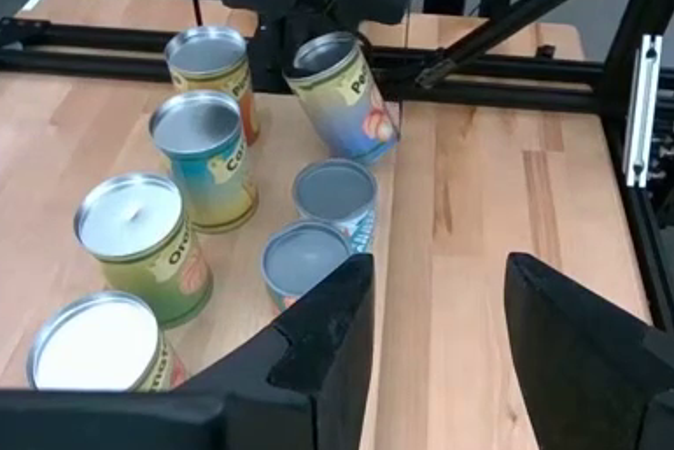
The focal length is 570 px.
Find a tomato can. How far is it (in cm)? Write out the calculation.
Pixel: (102, 351)
Opposite edges: (36, 339), (167, 341)
Size in pixels = sqrt((167 - 36)^2 + (341 - 339)^2) = 131 px
Actual size ≈ 6.8 cm
Distance from the camera = focal length * actual size / size in pixels = 570 * 6.8 / 131 = 29.6 cm
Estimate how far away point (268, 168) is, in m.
0.52
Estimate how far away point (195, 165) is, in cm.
40.2
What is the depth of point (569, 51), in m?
0.70
